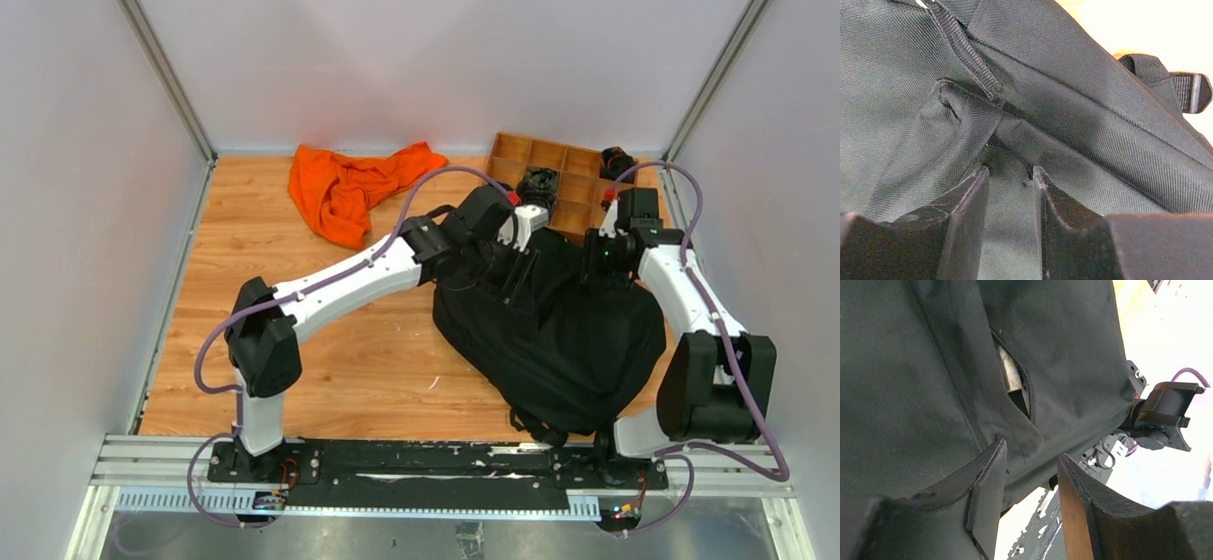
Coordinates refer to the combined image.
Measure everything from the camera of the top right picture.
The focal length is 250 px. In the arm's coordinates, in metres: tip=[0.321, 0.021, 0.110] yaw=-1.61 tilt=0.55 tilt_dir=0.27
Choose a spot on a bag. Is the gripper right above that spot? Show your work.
Bag: pixel (863, 116)
Spot straight below the gripper: (1011, 170)
Error right in the image: about -0.094 m
Error up in the image: about 0.029 m
Image right, in the arm's axes = (cos(yaw), sin(yaw)) = (cos(-1.61), sin(-1.61)) = (-0.039, -0.999)
Image up, in the arm's axes = (-sin(yaw), cos(yaw)) = (0.999, -0.039)
Move = error right * image right + error up * image up = -0.094 * (-0.039, -0.999) + 0.029 * (0.999, -0.039) = (0.033, 0.093) m
New position = tip + move = (0.321, 0.021) + (0.033, 0.093) = (0.354, 0.114) m
Distance to move = sqrt(0.033^2 + 0.093^2) = 0.099 m
Lined up (within 0.02 m)? 0.099 >= 0.02, so no
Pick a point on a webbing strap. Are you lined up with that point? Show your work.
Webbing strap: pixel (966, 49)
Spot straight below the gripper: (1011, 170)
Error right in the image: about -0.017 m
Error up in the image: about 0.069 m
Image right, in the arm's axes = (cos(yaw), sin(yaw)) = (cos(-1.61), sin(-1.61)) = (-0.039, -0.999)
Image up, in the arm's axes = (-sin(yaw), cos(yaw)) = (0.999, -0.039)
Move = error right * image right + error up * image up = -0.017 * (-0.039, -0.999) + 0.069 * (0.999, -0.039) = (0.070, 0.014) m
New position = tip + move = (0.321, 0.021) + (0.070, 0.014) = (0.391, 0.035) m
Distance to move = sqrt(0.070^2 + 0.014^2) = 0.071 m
Lined up (within 0.02 m)? 0.071 >= 0.02, so no
